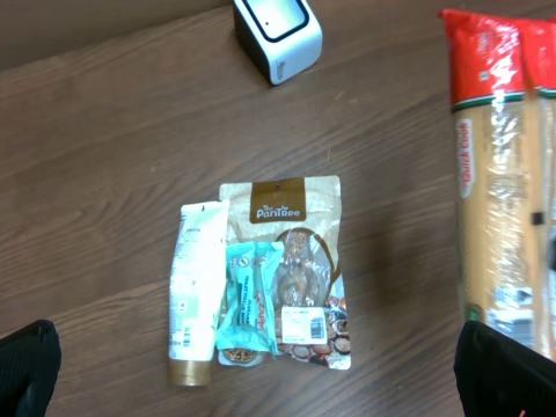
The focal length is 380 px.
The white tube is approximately 63 millimeters in width.
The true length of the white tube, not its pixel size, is 216 millimeters.
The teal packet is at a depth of 421 millimeters.
